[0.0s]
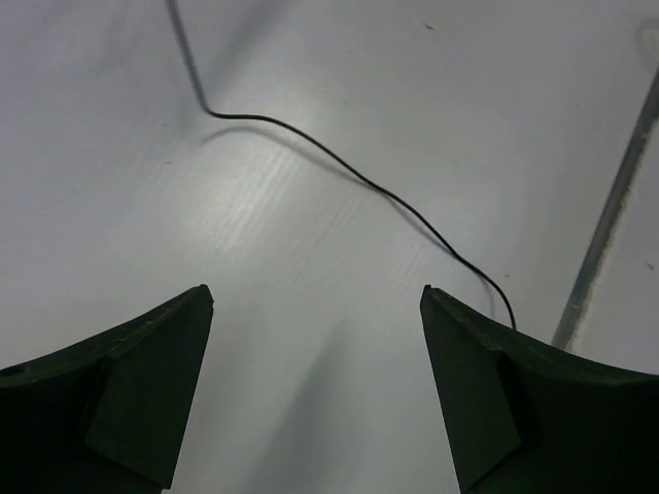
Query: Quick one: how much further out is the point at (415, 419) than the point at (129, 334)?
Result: roughly 15.0 centimetres
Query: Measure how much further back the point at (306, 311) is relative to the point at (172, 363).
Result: roughly 12.0 centimetres
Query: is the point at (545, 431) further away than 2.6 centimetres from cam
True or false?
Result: true
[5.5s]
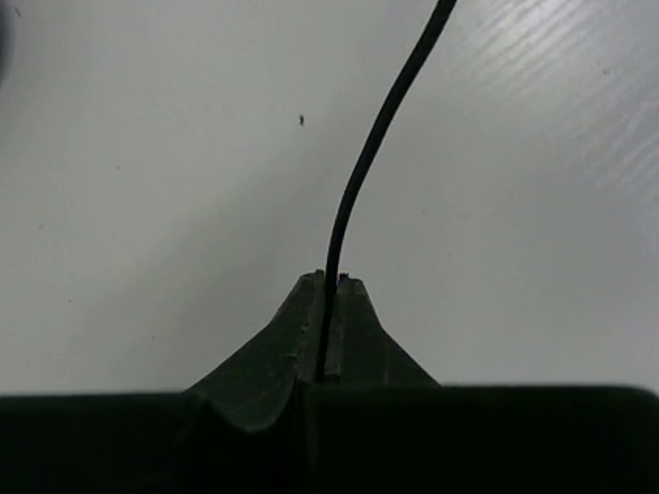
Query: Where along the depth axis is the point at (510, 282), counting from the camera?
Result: roughly 20.7 centimetres
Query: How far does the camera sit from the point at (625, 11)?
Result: roughly 18.1 centimetres
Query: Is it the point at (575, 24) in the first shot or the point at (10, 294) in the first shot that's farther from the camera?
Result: the point at (575, 24) in the first shot
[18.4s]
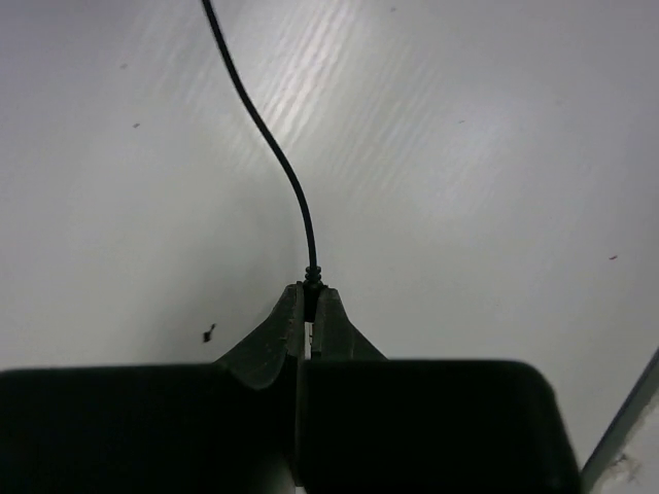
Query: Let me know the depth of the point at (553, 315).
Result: roughly 20.3 centimetres
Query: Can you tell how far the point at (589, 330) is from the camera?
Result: roughly 20.8 centimetres
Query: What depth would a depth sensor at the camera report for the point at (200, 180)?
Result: roughly 16.6 centimetres
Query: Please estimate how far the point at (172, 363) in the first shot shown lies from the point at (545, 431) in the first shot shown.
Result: roughly 9.6 centimetres
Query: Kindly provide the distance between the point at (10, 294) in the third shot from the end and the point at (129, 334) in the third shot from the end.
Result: roughly 14.6 centimetres
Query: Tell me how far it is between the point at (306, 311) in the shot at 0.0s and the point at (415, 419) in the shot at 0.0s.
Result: roughly 9.7 centimetres
